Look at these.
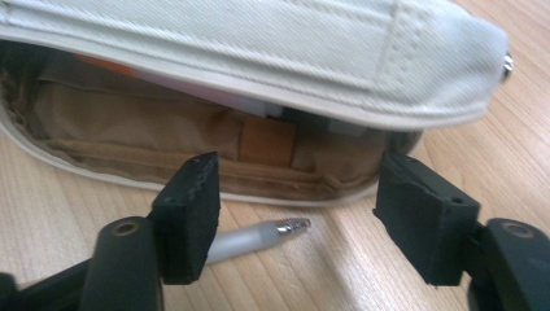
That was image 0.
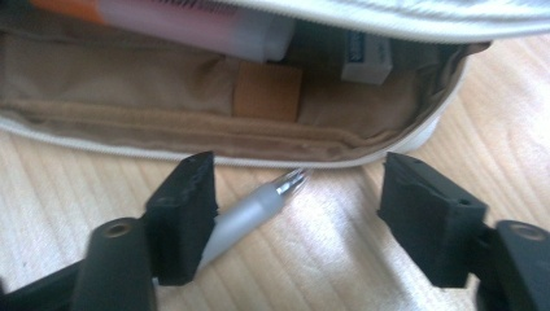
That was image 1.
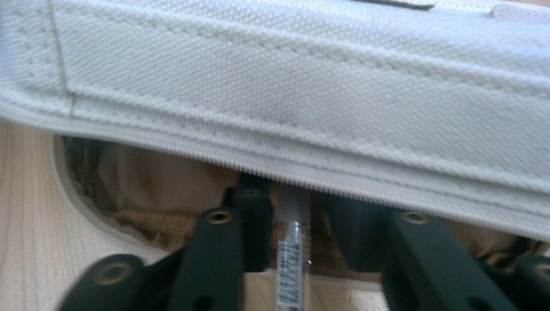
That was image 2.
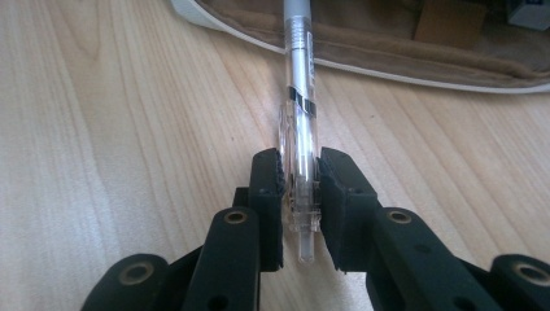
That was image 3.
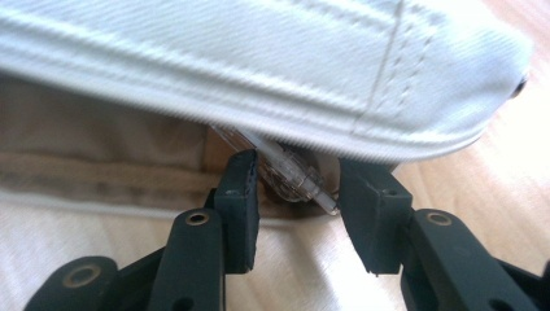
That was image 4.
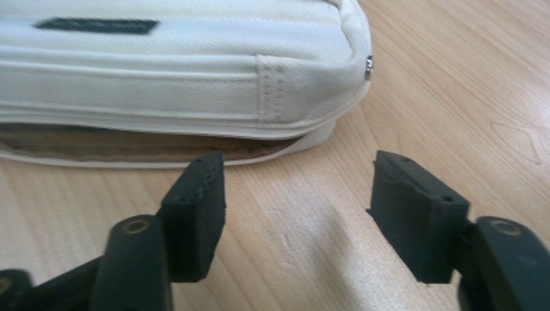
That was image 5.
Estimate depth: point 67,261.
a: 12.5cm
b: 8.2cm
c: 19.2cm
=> a: 12.5cm
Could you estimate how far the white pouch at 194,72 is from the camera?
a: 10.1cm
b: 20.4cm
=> a: 10.1cm
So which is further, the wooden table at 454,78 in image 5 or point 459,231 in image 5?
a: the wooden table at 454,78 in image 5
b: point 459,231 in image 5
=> a: the wooden table at 454,78 in image 5
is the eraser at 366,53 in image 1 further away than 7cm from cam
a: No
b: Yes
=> b: Yes
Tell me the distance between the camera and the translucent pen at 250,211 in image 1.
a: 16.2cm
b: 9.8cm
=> b: 9.8cm
